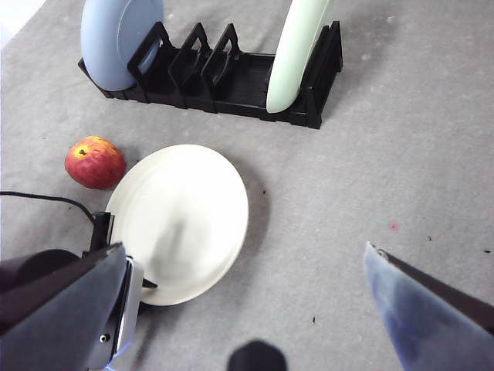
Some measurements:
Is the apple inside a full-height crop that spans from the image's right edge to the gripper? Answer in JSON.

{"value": "no"}

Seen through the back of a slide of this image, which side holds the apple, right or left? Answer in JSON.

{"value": "right"}

